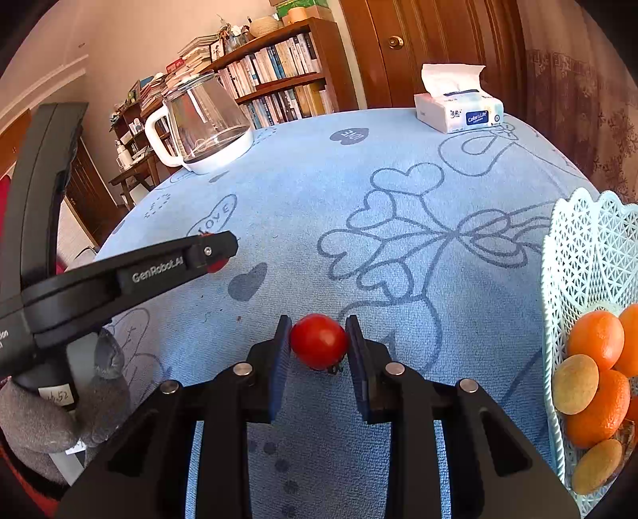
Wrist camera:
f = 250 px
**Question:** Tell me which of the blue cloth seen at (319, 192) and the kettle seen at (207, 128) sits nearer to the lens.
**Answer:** blue cloth

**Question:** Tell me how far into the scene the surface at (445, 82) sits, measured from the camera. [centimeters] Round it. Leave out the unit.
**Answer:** 26

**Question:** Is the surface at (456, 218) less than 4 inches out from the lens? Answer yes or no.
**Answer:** no

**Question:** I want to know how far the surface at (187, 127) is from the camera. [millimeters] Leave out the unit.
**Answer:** 362

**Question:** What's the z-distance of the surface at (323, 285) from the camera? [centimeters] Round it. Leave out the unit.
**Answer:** 16

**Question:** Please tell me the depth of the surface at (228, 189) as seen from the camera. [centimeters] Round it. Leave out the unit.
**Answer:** 31

